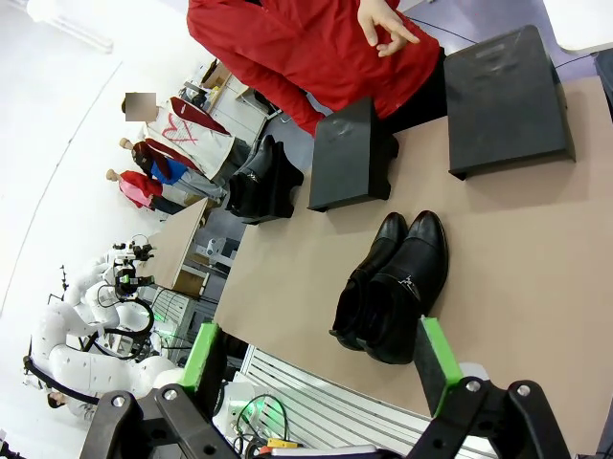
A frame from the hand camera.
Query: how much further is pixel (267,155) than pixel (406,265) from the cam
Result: Roughly 50.9cm.
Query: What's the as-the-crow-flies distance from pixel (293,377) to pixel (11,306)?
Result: 448.5cm
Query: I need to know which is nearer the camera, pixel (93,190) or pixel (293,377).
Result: pixel (293,377)
